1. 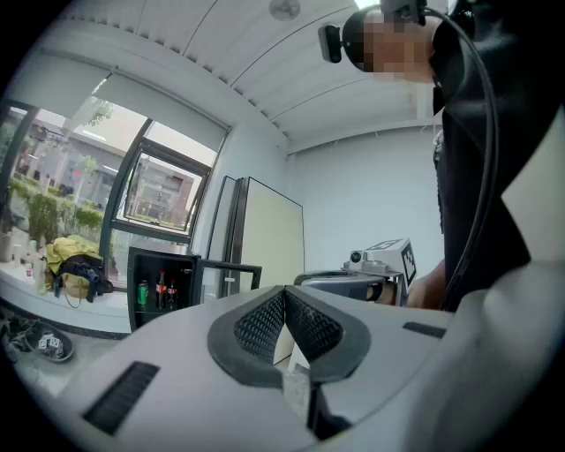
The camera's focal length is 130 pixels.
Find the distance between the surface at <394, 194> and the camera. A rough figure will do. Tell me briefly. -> Roughly 4 feet.
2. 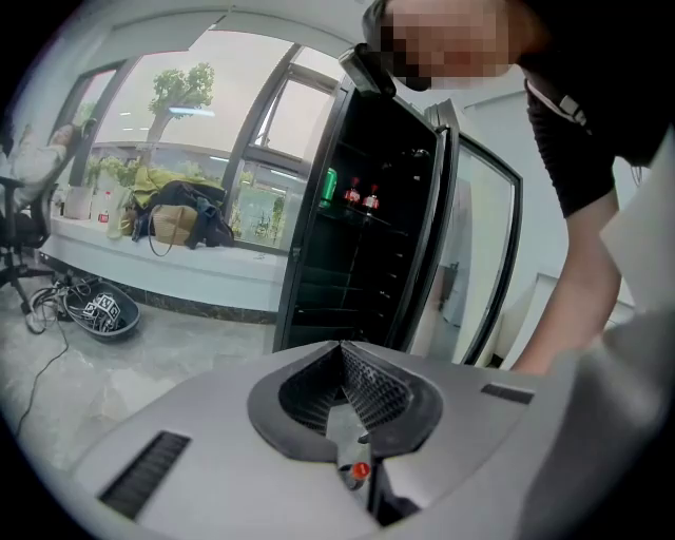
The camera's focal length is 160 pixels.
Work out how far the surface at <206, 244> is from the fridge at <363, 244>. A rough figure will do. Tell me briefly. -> ~3 feet
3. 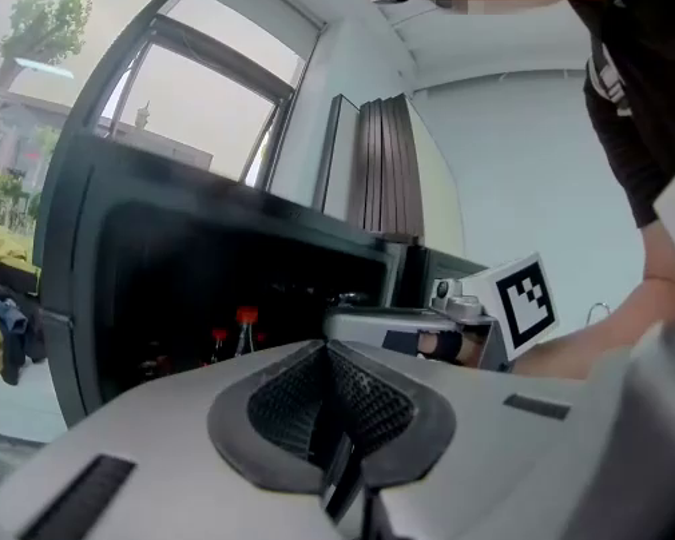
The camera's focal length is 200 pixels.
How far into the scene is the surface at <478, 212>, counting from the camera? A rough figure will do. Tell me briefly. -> The camera is 4 feet from the surface at <478, 212>.
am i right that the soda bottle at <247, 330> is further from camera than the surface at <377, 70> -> No.
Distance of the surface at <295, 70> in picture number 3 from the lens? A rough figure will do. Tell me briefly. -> The depth is 3 feet.
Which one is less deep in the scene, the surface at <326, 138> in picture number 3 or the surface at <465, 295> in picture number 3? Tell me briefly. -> The surface at <465, 295> in picture number 3 is nearer the lens.
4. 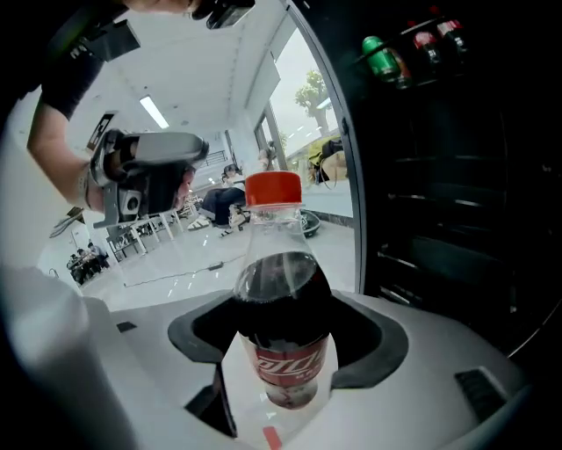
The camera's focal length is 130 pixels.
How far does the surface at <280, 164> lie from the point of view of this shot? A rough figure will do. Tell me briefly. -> 7 feet or so.
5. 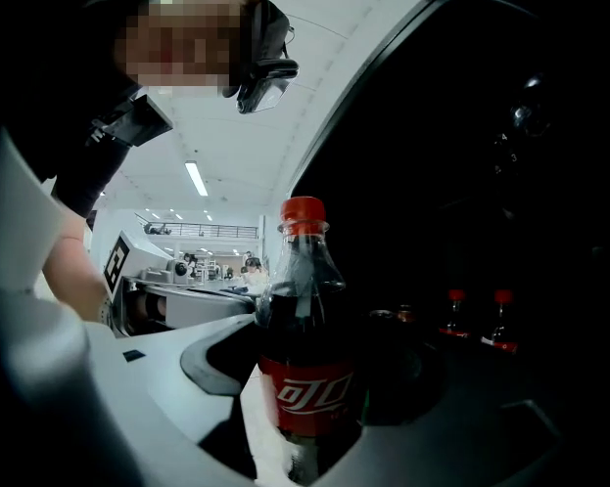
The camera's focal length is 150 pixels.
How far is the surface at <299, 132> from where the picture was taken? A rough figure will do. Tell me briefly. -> That's 6 feet.
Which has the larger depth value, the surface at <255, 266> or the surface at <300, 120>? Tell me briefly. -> I'd go with the surface at <255, 266>.
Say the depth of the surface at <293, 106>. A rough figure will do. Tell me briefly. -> The camera is 5 feet from the surface at <293, 106>.
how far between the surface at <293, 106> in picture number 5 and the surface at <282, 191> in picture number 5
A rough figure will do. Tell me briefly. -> Roughly 6 feet.
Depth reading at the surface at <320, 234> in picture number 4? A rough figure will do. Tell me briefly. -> Somewhere near 3 feet.
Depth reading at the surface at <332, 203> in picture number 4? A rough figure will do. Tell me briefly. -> Maybe 4 feet.
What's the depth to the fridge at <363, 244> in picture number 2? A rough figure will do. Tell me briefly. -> The fridge at <363, 244> in picture number 2 sits about 2 feet away.
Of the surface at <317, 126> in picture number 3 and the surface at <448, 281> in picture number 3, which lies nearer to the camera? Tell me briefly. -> The surface at <448, 281> in picture number 3, I think.
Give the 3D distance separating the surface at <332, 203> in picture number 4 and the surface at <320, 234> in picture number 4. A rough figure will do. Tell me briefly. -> approx 1 foot
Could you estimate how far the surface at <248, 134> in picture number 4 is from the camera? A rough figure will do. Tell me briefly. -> Roughly 9 feet from the viewpoint.
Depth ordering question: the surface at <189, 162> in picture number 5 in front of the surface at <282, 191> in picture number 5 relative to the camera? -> Yes.
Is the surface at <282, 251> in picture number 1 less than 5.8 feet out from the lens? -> Yes.
